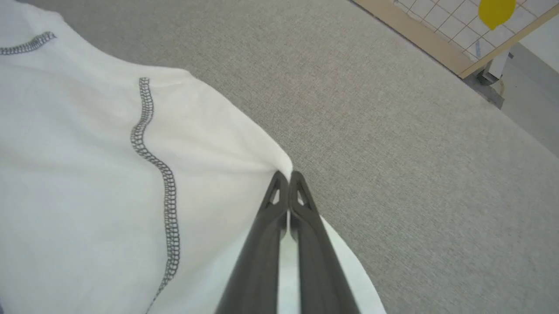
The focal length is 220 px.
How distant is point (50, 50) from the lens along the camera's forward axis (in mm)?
154

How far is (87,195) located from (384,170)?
0.682ft

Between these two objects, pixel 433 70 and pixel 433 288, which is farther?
pixel 433 70

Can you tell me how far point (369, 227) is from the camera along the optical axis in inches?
6.13

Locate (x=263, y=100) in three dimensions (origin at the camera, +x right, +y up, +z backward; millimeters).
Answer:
(-12, 44, -170)

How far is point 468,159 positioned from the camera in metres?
0.18

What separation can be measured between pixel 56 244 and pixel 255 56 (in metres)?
0.19

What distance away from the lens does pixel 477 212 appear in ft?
0.57

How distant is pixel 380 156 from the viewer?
0.17 meters

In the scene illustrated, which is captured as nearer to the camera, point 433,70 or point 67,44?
point 67,44

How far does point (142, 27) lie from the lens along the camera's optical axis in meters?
0.18

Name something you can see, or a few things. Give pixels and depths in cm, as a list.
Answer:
- T-shirt [87, 174]: 13.5 cm
- wood-framed grid panel [440, 22]: 57.0 cm

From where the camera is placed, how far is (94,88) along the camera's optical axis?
0.498 feet

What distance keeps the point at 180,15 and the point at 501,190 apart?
32.0 cm

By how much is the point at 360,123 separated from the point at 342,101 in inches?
0.94

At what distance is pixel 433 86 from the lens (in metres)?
0.20

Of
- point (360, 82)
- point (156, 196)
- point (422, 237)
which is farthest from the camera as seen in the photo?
point (360, 82)

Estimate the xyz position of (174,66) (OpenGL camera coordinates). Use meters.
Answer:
(-0.084, 0.071, -0.169)
